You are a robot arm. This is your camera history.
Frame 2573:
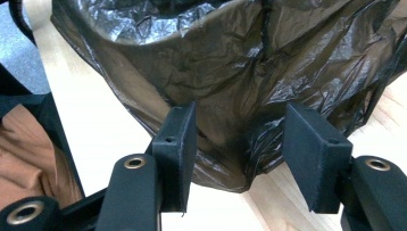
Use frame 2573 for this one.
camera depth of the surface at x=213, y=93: 0.092 metres.
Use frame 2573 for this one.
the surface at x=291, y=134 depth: 0.093 metres.
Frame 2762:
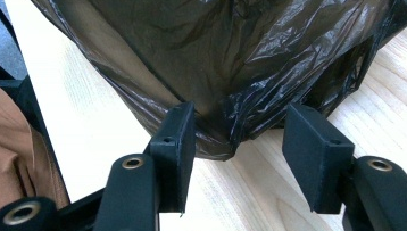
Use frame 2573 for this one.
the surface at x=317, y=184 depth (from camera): 0.074 metres.
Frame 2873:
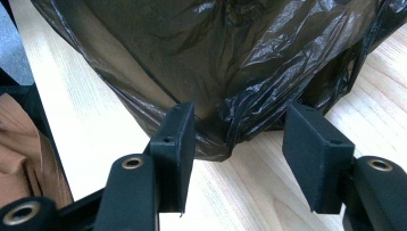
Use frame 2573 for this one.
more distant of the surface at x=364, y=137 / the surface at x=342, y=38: The surface at x=364, y=137.
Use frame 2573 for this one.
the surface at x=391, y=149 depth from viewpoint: 0.173 metres.
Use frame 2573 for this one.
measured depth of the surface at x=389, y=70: 0.123 metres.
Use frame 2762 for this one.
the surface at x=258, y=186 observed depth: 0.166 metres.
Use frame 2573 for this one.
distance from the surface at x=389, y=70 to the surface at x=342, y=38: 0.039 metres.
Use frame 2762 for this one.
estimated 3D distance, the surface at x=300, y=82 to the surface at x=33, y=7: 0.331 metres.
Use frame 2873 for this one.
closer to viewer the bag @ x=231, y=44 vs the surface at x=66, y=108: The bag @ x=231, y=44.
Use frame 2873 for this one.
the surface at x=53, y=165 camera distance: 0.264 metres.
